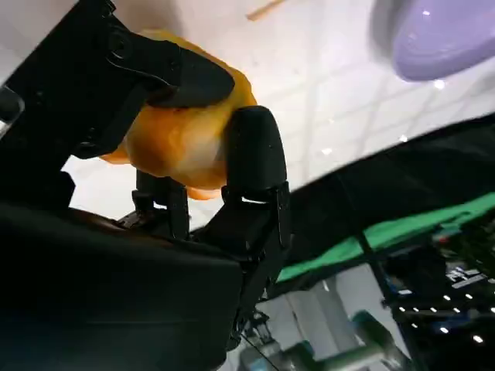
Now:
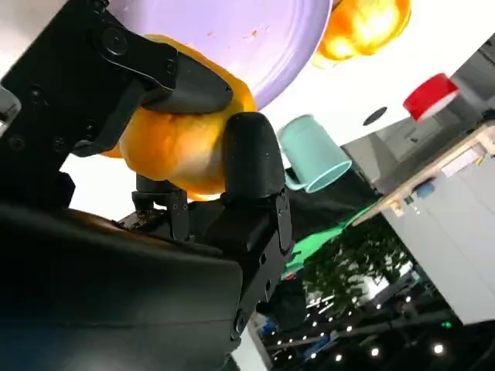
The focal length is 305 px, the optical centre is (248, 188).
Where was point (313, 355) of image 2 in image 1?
[445, 330]
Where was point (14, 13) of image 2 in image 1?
out of view
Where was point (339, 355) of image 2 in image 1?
[479, 337]
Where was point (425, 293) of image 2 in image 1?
out of view
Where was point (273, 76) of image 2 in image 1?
out of view
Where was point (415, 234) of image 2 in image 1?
out of view
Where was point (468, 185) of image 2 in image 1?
out of view
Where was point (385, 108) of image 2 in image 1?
out of view
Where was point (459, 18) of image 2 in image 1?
out of view
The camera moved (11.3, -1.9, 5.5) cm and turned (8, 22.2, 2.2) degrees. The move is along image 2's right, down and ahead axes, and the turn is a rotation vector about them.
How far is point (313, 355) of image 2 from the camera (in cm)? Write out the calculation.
In image 1: (445, 330)
Lens distortion: small
With the camera's turn undone = (445, 330) rotated by (-8, -22.2, -2.2) degrees = (318, 353)
Disparity in x = 318 - 313 = 5 px, too small to triangulate
Depth ~ 447.0 cm
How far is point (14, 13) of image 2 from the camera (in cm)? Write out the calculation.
In image 1: out of view, so can't triangulate
Depth ~ 16.0 cm
